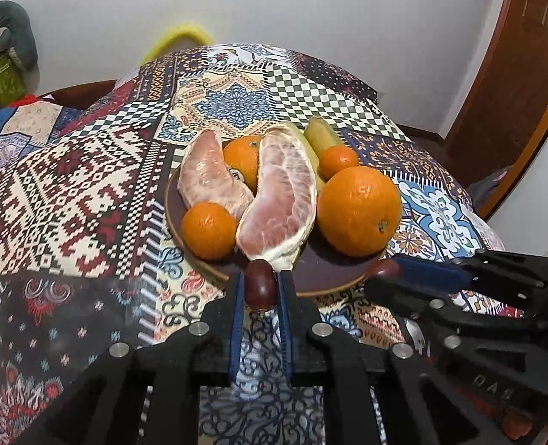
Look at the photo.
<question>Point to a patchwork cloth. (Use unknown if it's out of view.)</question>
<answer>(61, 202)</answer>
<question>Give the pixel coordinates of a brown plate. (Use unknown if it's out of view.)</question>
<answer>(317, 275)</answer>
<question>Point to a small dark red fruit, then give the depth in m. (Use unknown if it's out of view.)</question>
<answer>(259, 293), 0.116 m</answer>
